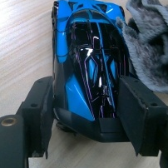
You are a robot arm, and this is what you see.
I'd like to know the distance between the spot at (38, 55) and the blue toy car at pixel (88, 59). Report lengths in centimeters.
approximately 6.9 cm

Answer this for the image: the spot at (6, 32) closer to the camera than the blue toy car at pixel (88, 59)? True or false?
false

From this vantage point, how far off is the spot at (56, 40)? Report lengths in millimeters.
approximately 125 mm

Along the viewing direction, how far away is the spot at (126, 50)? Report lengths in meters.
approximately 0.113 m

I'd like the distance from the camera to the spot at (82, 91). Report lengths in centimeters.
approximately 9.7 cm

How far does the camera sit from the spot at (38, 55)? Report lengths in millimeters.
approximately 157 mm

